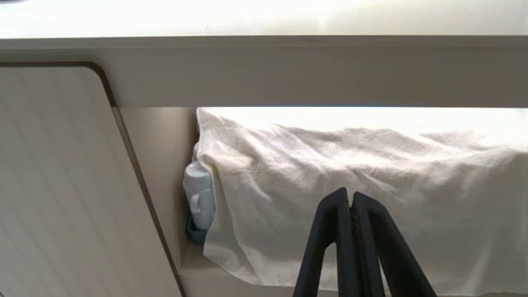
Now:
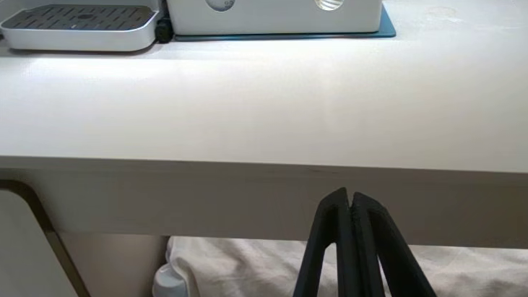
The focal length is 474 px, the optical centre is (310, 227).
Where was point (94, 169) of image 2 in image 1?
[150, 46]
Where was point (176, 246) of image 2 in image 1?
[202, 146]
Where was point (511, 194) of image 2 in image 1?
[452, 54]
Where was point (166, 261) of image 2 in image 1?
[194, 157]
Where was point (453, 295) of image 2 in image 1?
[428, 177]
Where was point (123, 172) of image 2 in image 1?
[170, 48]
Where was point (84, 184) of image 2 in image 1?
[141, 61]
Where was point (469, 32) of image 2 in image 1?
out of view
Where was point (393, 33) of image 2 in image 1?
out of view
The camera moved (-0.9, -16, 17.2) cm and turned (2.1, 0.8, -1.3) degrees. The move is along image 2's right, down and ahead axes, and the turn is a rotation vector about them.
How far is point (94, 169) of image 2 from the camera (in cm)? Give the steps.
Same point in image 1: (150, 46)
Lens distortion: small
Without the rotation = (150, 46) rotated by (-2.1, -0.8, 1.3) degrees = (149, 61)
Parallax in y = 61 - 169 = -108 px
Pixels from centre = 61 - 227 = -166 px
Depth = (focal length × move down - pixels from centre × move ahead) / parallax = (474 × (-16) - (-166) × 17.2) / (-108) = (-7584 - (-2855.2)) / (-108) = -4728.8 / (-108) = 43.8 cm
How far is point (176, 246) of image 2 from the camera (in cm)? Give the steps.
Same point in image 1: (202, 146)
Lens distortion: small
Without the rotation = (202, 146) rotated by (-2.1, -0.8, 1.3) degrees = (197, 161)
Parallax in y = 161 - 246 = -85 px
Pixels from centre = 161 - 227 = -66 px
Depth = (focal length × move down - pixels from centre × move ahead) / parallax = (474 × (-16) - (-66) × 17.2) / (-85) = (-7584 - (-1135.2)) / (-85) = -6448.8 / (-85) = 75.9 cm
